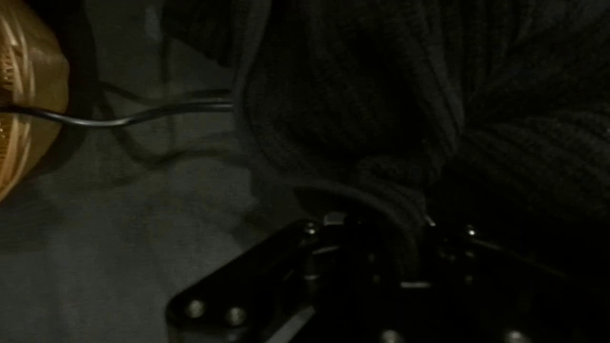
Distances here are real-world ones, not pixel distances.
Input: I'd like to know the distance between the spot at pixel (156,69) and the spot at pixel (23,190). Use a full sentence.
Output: The spot at pixel (156,69) and the spot at pixel (23,190) sit about 0.151 meters from each other.
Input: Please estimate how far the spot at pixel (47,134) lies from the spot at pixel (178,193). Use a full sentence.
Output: The direct distance between the spot at pixel (47,134) and the spot at pixel (178,193) works out to 0.086 meters.
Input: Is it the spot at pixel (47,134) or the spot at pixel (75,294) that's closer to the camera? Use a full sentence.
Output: In this photo, of the spot at pixel (47,134) and the spot at pixel (75,294), the one closer to the camera is the spot at pixel (47,134).
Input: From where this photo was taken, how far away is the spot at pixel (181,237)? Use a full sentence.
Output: The camera is separated from the spot at pixel (181,237) by 0.221 meters.
